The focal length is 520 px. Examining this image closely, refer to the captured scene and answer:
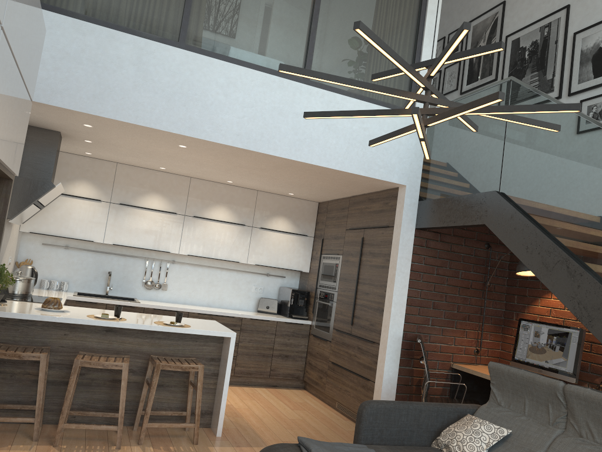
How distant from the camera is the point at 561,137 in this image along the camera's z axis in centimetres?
367

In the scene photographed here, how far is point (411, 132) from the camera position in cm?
213

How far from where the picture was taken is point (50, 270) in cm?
603

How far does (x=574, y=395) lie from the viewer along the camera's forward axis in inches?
119

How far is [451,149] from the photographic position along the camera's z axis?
4.81 m

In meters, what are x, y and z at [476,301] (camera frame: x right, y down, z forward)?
(1.79, 0.77, 5.32)

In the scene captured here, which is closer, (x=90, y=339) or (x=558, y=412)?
(x=558, y=412)

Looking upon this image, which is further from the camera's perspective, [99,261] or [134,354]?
[99,261]

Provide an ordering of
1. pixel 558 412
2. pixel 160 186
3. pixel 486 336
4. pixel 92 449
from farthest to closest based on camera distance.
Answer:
pixel 160 186 → pixel 486 336 → pixel 92 449 → pixel 558 412

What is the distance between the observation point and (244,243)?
6.58 m

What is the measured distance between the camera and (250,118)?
14.7 ft

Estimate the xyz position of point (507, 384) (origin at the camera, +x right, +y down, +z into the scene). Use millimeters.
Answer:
(1400, 1072, 3542)

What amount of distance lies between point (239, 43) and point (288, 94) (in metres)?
0.60

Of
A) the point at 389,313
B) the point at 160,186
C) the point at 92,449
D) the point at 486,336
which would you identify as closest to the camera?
the point at 92,449

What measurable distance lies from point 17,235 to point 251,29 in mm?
3334

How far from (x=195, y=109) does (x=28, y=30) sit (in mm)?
2106

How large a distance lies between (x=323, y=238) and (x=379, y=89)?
15.4ft

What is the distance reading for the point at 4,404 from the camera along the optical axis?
3860mm

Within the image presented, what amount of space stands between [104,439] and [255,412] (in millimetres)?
1668

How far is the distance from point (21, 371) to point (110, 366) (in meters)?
0.80

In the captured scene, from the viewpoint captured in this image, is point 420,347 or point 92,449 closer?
point 92,449

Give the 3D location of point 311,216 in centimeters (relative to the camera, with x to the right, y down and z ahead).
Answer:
(14, -12, 694)

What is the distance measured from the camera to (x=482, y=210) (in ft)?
13.9
